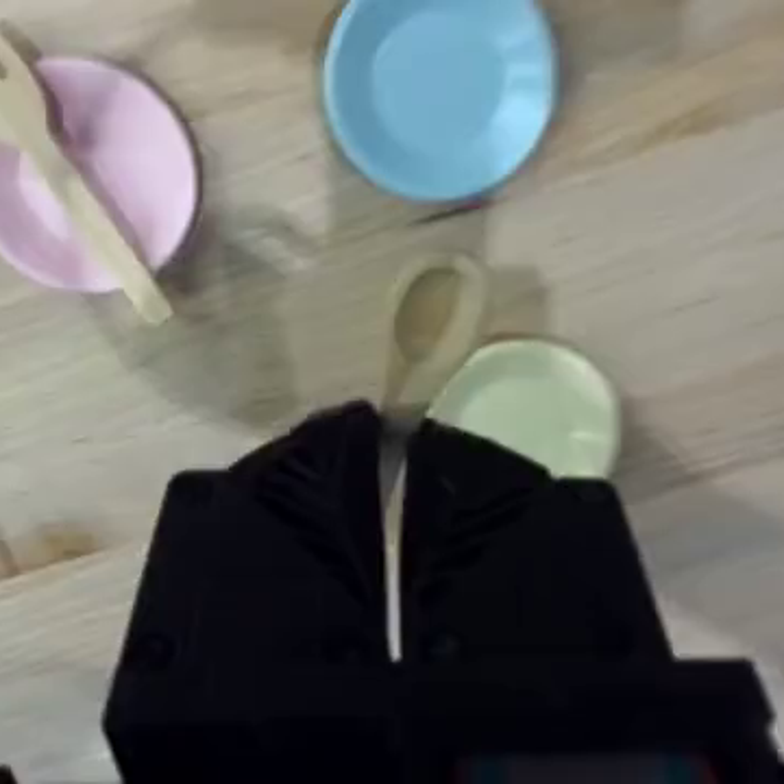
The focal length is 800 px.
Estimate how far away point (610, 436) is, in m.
0.31
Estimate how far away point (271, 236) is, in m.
0.29
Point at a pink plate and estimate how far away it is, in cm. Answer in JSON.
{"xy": [123, 133], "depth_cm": 27.5}
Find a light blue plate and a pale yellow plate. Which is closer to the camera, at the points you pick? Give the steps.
Light blue plate: pixel (443, 64), depth ≈ 27.7 cm
Pale yellow plate: pixel (530, 395), depth ≈ 31.2 cm
Depths: 27.7 < 31.2
Answer: light blue plate
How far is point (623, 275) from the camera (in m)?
0.30
